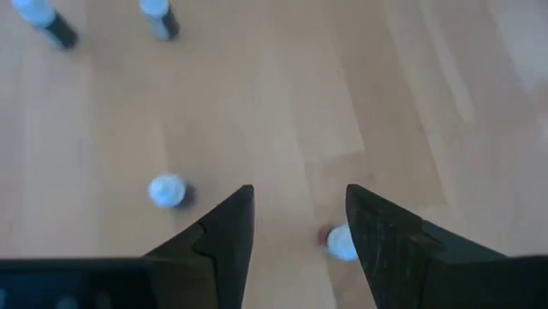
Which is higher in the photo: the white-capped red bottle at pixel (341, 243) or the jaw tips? the jaw tips
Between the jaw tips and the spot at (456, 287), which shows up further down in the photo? the spot at (456, 287)
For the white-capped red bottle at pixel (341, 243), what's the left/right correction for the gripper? 1.1 in to the right
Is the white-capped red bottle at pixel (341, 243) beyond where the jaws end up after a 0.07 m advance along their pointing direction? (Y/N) N
